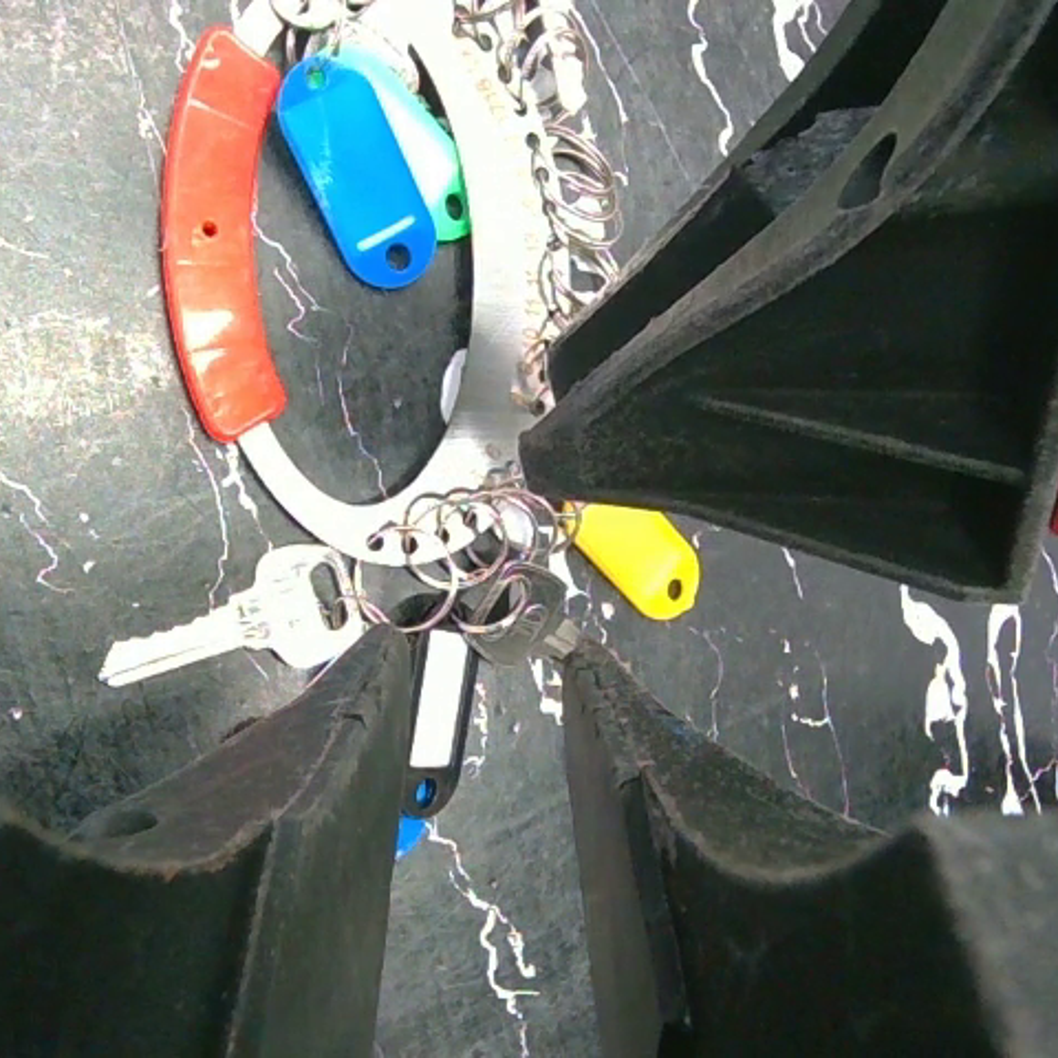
Query: Rotate the picture 270 degrees clockwise. Does the blue tag at pixel <329, 109> end up above or below the yellow tag at pixel <633, 545>?
Result: Below
Query: If this photo were flipped left-to-right, would the bare silver key at pixel <276, 618> appear to the left or right of the yellow tag at pixel <633, 545>?
Result: Right
